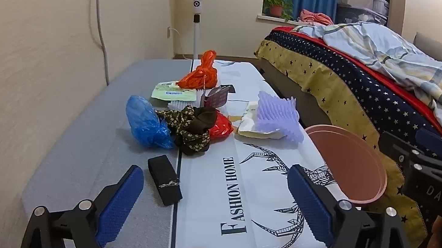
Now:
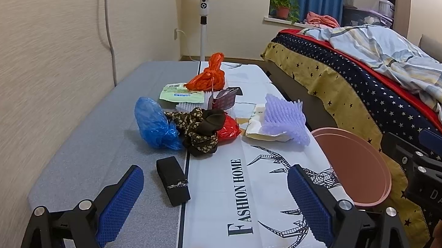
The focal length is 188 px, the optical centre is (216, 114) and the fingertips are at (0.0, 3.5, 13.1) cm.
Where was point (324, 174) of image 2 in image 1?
[318, 171]
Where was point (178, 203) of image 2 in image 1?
[170, 203]
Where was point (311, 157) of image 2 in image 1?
[305, 154]
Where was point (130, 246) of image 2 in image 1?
[122, 246]
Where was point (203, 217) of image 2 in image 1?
[196, 216]
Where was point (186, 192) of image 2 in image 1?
[177, 191]
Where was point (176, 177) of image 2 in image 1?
[167, 176]
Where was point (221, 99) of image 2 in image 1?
[213, 97]
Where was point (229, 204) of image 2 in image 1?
[222, 203]
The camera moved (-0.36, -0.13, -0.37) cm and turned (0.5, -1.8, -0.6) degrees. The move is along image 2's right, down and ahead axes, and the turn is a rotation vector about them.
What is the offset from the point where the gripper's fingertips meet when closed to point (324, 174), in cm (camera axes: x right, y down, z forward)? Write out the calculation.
In image 1: (318, 171)
Lens distortion: too large to triangulate
Depth by eye ≈ 24.2 cm
Right of the camera ≈ 16.4 cm
Down from the camera ≈ 9.1 cm
From the fingertips = (right, down, depth) - fingertips = (16.4, 9.1, 24.2) - (0.0, 3.5, 13.1) = (16.4, 5.6, 11.1) cm
Is that point where the fingertips would close? no
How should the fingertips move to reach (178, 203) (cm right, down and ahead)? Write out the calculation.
In image 1: (170, 203)
Lens distortion: too large to triangulate
Depth by eye ≈ 20.8 cm
Right of the camera ≈ -4.7 cm
Down from the camera ≈ 10.9 cm
From the fingertips = (right, down, depth) - fingertips = (-4.7, 10.9, 20.8) - (0.0, 3.5, 13.1) = (-4.7, 7.4, 7.7) cm
Is that point where the fingertips would close? no
